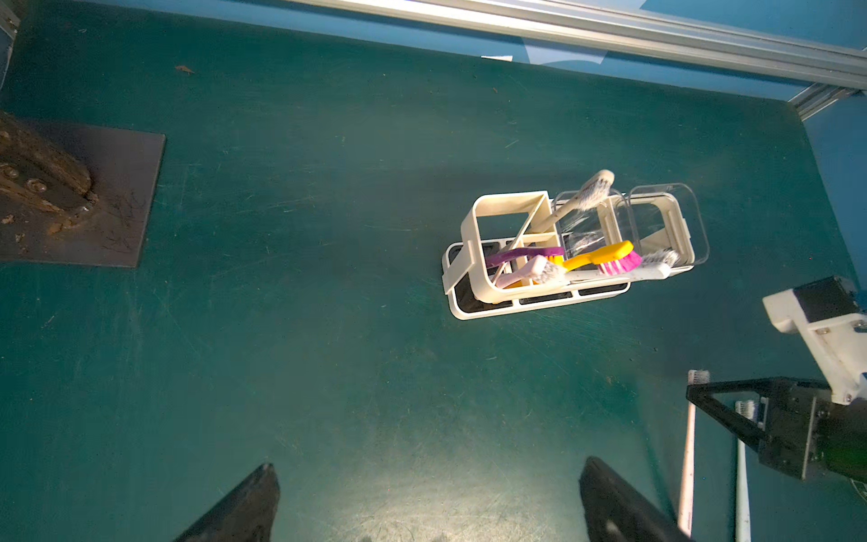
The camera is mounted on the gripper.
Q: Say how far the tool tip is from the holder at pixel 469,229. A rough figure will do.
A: roughly 19 centimetres
